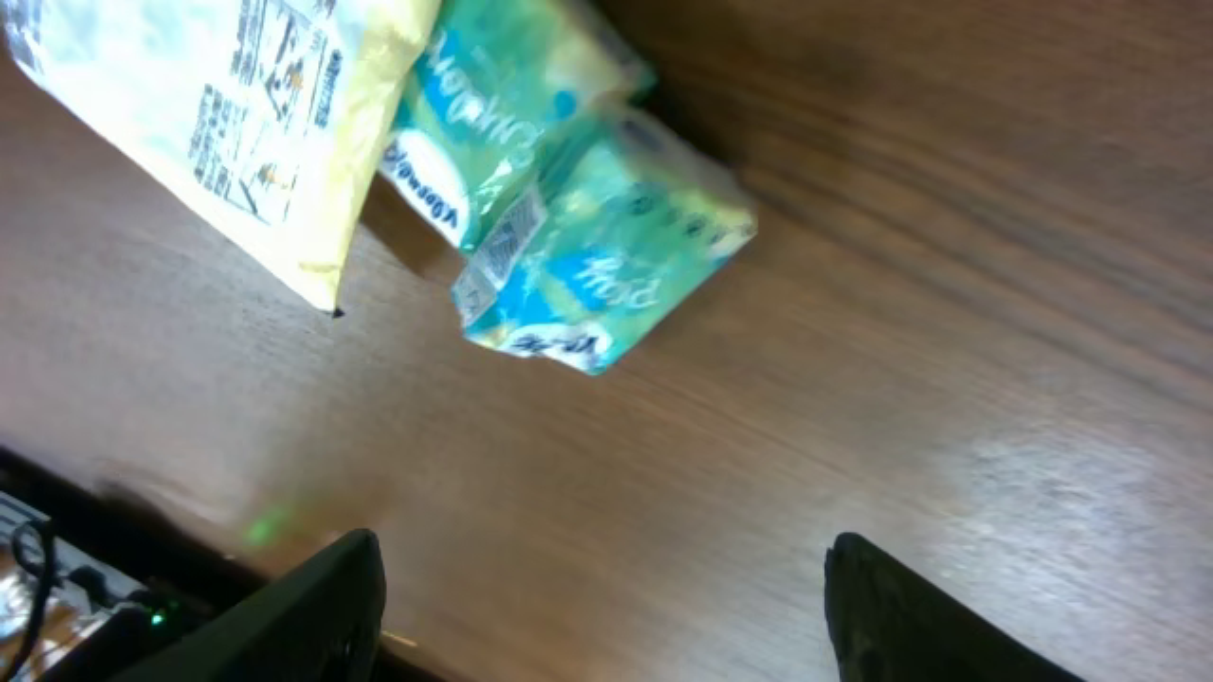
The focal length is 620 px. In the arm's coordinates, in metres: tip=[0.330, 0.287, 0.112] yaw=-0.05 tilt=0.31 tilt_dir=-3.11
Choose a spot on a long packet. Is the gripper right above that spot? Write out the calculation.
Long packet: at (237, 91)
Spot straight below the gripper: (716, 291)
Error right in the picture ≈ -0.132 m
Error up in the picture ≈ 0.059 m
Picture right, in the arm's axes = (cos(yaw), sin(yaw)) = (cos(-0.05), sin(-0.05)) = (0.999, -0.050)
Picture up, in the arm's axes = (-sin(yaw), cos(yaw)) = (0.050, 0.999)
Move = error right × picture right + error up × picture up = -0.132 × (0.999, -0.050) + 0.059 × (0.050, 0.999) = (-0.129, 0.066) m
Goal = tip + move = (0.330, 0.287) + (-0.129, 0.066) = (0.201, 0.353) m
Length of the move = √((-0.129)² + 0.066²) = 0.145 m
Lined up (within 0.02 m)? 0.145 ≥ 0.02, so no
